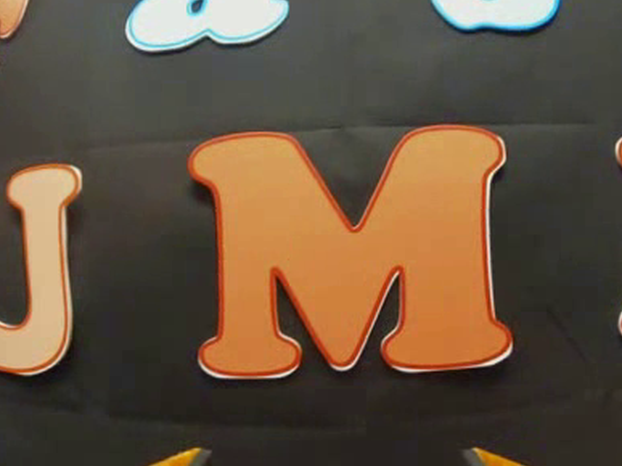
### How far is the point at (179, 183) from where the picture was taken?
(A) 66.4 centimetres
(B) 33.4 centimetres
(A)

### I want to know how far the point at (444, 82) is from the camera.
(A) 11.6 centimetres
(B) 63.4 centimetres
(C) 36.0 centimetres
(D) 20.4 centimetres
(B)

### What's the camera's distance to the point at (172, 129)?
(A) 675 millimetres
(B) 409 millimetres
(A)

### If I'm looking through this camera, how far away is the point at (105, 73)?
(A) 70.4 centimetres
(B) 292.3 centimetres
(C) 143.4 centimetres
(A)

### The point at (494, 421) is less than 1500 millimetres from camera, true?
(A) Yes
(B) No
(A)

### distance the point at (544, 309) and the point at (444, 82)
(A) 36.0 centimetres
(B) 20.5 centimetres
(A)

